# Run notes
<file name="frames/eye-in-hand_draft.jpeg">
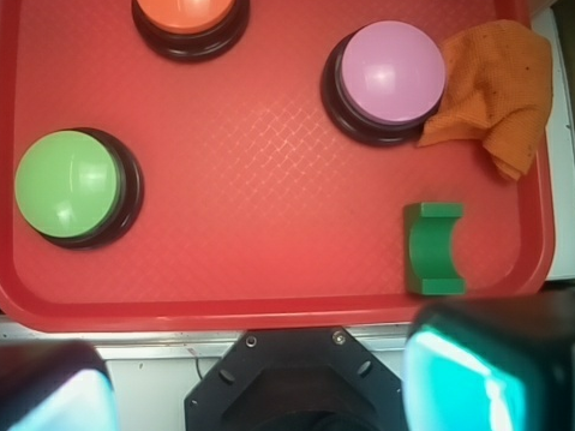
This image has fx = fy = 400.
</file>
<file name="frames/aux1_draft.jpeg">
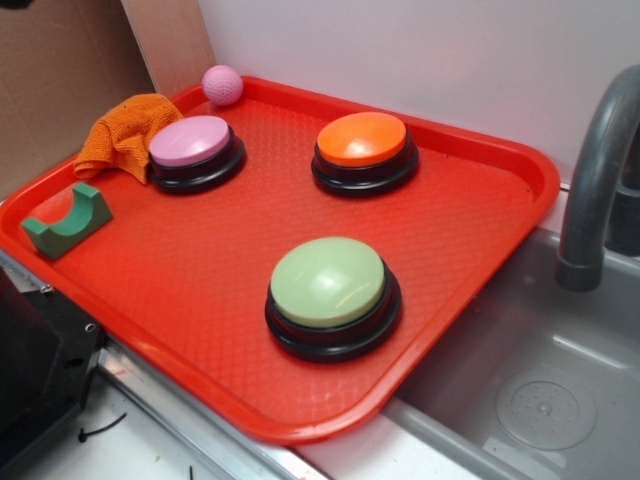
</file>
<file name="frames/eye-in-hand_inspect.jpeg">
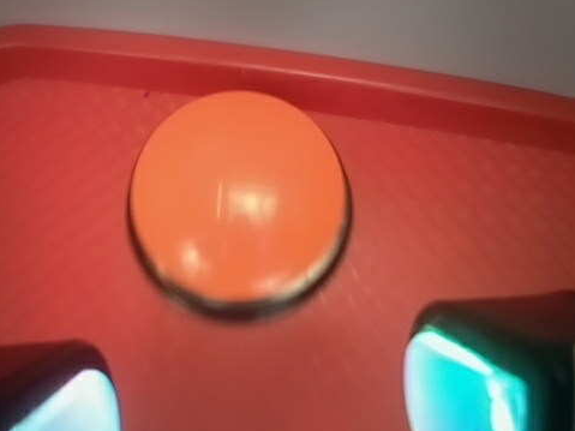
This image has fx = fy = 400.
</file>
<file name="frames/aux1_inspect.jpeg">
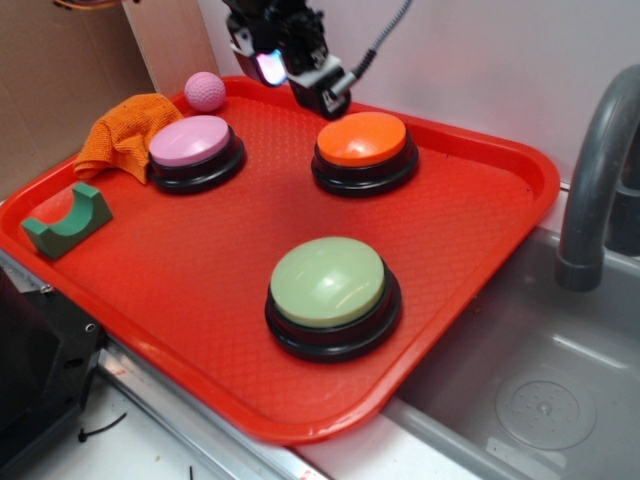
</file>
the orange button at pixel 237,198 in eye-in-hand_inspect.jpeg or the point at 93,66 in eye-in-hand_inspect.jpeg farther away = The point at 93,66 in eye-in-hand_inspect.jpeg
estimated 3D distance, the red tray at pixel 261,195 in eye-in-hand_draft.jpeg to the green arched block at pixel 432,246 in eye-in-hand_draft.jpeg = 12.5 centimetres
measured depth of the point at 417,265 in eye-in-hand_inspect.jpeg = 16.2 centimetres
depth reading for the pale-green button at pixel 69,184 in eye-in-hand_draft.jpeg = 24.5 centimetres
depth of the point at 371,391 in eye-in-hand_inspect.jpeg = 15.0 centimetres
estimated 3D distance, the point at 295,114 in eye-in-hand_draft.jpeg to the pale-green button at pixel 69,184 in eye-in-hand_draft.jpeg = 16.3 centimetres
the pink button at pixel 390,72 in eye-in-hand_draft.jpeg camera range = 26.1 centimetres
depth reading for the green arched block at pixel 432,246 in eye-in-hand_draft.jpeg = 27.6 centimetres
